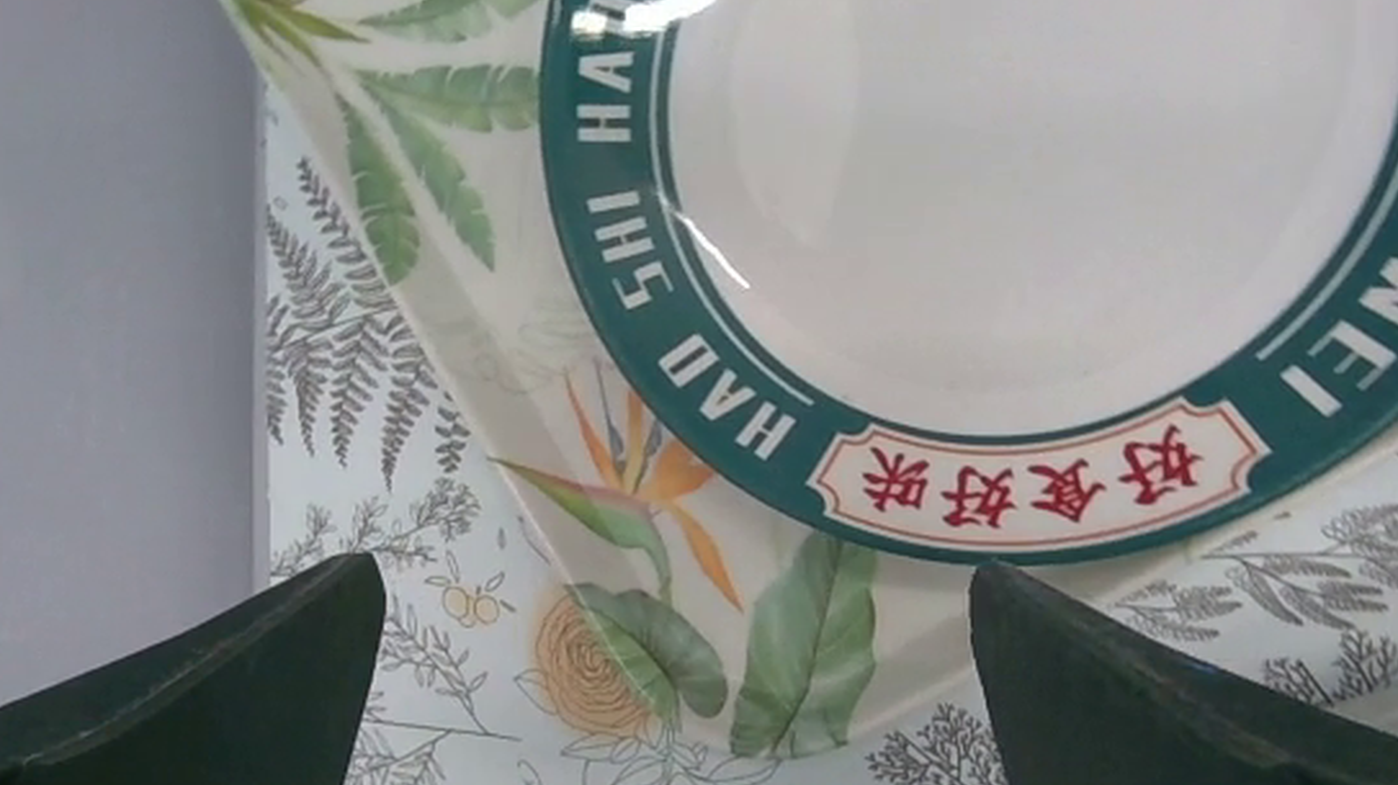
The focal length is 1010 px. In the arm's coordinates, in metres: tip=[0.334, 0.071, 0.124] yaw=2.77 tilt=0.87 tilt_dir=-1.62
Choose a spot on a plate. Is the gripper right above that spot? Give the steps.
Plate: pixel (1025, 196)
Spot straight below the gripper: (805, 523)
Offset right in the picture ≈ 0.045 m
Offset up in the picture ≈ 0.070 m
Picture right, in the arm's axes = (cos(yaw), sin(yaw)) = (cos(2.77), sin(2.77)) = (-0.932, 0.363)
Picture up, in the arm's axes = (-sin(yaw), cos(yaw)) = (-0.363, -0.932)
Move = offset right * picture right + offset up * picture up = 0.045 * (-0.932, 0.363) + 0.070 * (-0.363, -0.932) = (-0.067, -0.049) m
Target = tip + move = (0.334, 0.071) + (-0.067, -0.049) = (0.267, 0.022) m
Length of the move = sqrt((-0.067)^2 + (-0.049)^2) = 0.083 m
Lined up (within 0.02 m)? 0.083 >= 0.02, so no
